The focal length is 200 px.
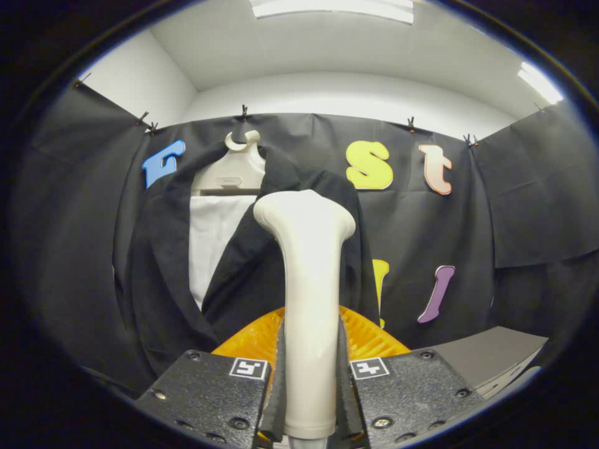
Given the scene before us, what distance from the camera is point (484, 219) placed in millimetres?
635

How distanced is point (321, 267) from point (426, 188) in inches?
31.63

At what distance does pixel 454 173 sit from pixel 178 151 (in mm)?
1274

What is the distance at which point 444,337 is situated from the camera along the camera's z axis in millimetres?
604

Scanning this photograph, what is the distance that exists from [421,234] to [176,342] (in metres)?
0.823

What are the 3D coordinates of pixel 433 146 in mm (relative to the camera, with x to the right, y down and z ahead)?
(629, -435, 732)

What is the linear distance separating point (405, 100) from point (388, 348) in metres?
1.294

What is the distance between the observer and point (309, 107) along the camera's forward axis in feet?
3.159

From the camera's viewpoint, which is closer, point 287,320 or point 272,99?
point 287,320

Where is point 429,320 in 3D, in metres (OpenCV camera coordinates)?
(0.555, 0.482, 0.635)

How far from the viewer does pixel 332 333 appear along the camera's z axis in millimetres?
95

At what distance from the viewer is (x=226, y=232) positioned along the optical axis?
264 mm

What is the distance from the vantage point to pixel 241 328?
0.218 metres

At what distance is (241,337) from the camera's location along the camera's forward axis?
0.089 metres

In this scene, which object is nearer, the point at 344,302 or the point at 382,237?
the point at 344,302

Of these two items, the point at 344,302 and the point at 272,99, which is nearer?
the point at 344,302

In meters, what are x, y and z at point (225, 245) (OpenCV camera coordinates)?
(-0.100, 0.032, 0.257)

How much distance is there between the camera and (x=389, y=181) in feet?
2.359

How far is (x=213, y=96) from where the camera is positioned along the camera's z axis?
122.5 centimetres

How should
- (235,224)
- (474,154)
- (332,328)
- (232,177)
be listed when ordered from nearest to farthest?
(332,328) < (235,224) < (232,177) < (474,154)

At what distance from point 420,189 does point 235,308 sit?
0.806 metres

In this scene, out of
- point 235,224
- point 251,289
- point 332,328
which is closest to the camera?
point 332,328
